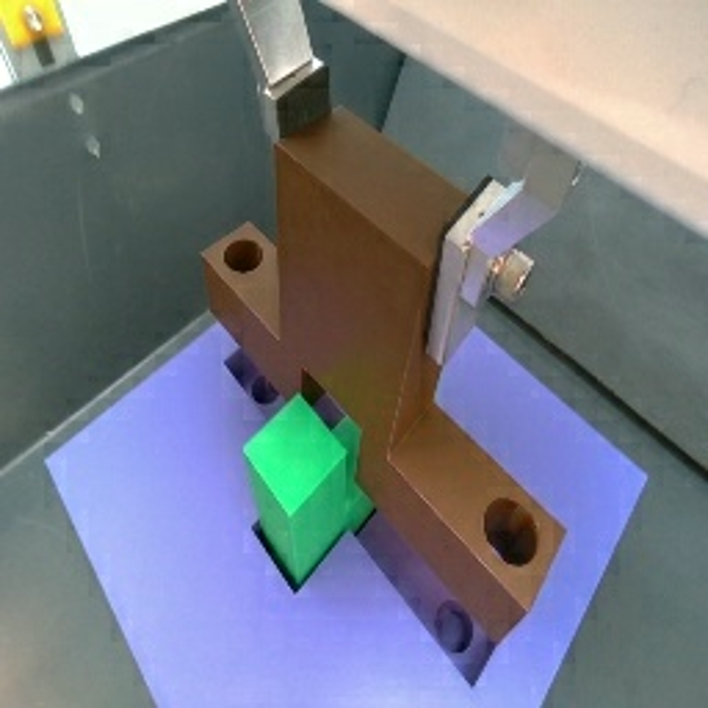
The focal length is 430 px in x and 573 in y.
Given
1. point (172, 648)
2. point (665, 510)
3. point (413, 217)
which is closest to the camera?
point (413, 217)

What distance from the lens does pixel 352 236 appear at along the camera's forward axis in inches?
4.75

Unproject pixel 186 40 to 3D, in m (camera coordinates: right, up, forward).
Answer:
(-0.105, 0.155, 0.281)

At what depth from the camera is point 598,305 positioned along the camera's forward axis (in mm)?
320

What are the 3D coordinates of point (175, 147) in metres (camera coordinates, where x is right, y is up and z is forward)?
(-0.119, 0.108, 0.300)

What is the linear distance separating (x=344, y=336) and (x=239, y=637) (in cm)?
11.5

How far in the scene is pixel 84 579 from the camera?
0.246m

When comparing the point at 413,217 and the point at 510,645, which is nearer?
the point at 413,217

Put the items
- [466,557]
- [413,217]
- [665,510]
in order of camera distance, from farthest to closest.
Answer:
1. [665,510]
2. [466,557]
3. [413,217]

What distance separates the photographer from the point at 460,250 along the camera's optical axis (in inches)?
4.07

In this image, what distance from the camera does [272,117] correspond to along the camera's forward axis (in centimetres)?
12.7

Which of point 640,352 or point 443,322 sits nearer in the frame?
point 443,322

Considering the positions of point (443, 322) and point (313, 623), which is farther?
point (313, 623)

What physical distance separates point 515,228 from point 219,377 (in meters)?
0.195

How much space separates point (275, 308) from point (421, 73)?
29.1 centimetres

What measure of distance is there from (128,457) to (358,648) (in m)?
0.137

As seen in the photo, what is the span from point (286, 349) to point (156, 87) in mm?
192

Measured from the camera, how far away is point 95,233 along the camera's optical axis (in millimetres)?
281

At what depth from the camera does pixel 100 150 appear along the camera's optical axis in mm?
269

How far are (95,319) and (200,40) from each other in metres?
0.159

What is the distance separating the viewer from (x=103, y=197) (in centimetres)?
27.8

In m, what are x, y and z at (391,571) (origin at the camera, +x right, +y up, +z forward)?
(0.023, -0.085, 0.223)

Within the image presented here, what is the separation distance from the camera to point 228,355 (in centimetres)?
26.2
